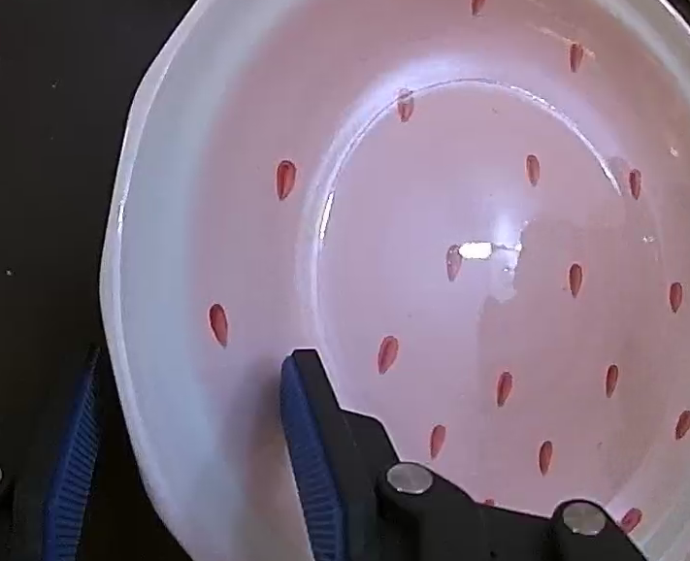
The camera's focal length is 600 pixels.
Is the surface at (110, 33) further away from the camera than the surface at (664, 148)?
Answer:
no
At what distance from the camera does the surface at (475, 26) appear (cm)? A rough figure will do. Spell it out.
Answer:
fifteen centimetres
Who's closer to the camera, the surface at (162, 170) or the surface at (10, 64)?
Answer:
the surface at (162, 170)
Please tell me the depth of the surface at (167, 247) as seen from the camera. Use cm. A rough figure will do. Spell it out.
Answer:
eleven centimetres
i need the depth for the surface at (4, 194)
Use cm. A rough figure will do. Spell it out.
Answer:
thirteen centimetres
